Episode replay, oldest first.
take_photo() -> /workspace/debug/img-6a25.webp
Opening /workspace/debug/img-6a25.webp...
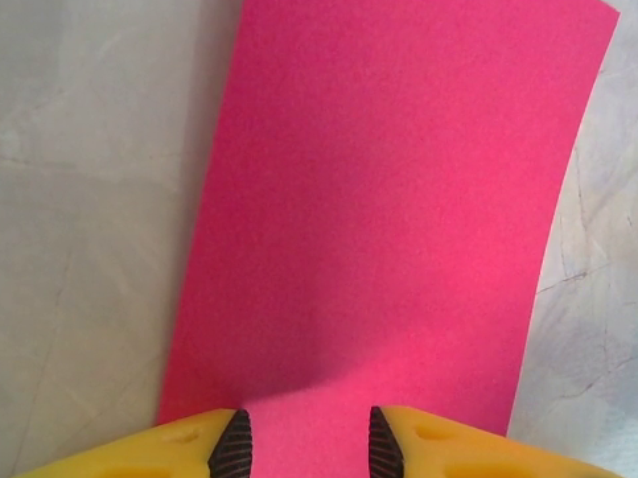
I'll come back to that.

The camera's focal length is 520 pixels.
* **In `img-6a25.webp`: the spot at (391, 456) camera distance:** 7.8 cm.
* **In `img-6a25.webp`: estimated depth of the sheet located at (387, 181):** 9.4 cm.
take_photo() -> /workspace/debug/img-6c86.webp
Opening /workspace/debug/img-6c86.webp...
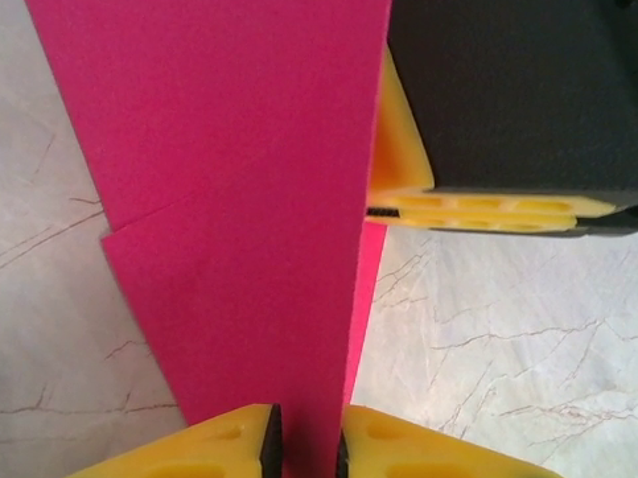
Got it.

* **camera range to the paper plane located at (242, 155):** 9.5 cm.
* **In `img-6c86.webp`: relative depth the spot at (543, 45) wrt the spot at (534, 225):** -4.2 cm.
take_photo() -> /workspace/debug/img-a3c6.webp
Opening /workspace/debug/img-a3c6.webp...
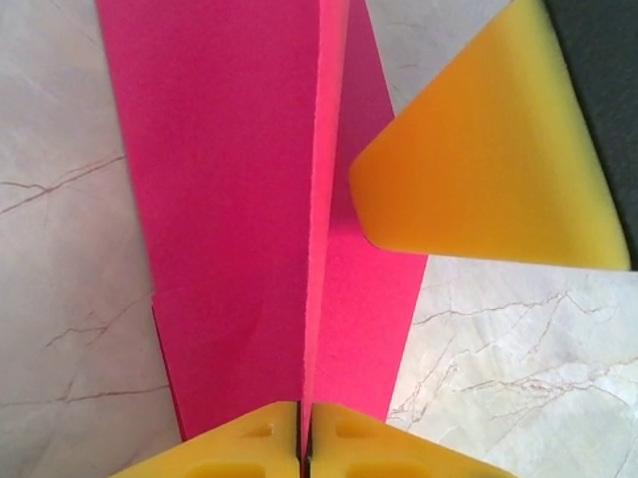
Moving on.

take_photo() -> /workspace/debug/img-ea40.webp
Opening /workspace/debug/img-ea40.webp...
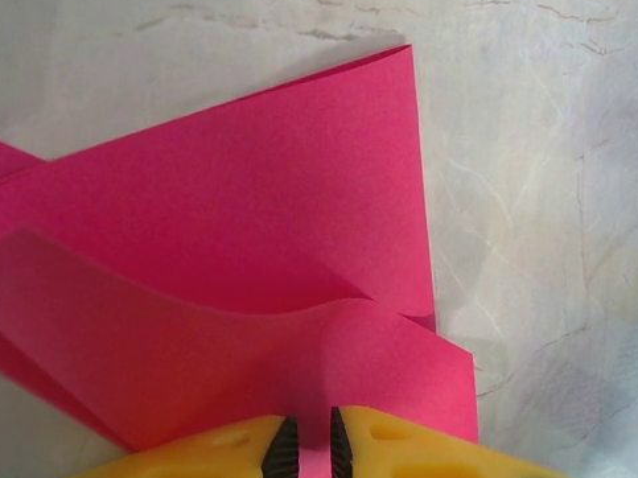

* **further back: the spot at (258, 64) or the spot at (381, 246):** The spot at (381, 246).
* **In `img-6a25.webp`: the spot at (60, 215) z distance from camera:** 6.3 cm.
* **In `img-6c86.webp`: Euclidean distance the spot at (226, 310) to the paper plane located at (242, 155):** 2.9 cm.
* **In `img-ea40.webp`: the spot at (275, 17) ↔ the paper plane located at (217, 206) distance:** 2.6 cm.
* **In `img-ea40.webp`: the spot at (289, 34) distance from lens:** 6.9 cm.
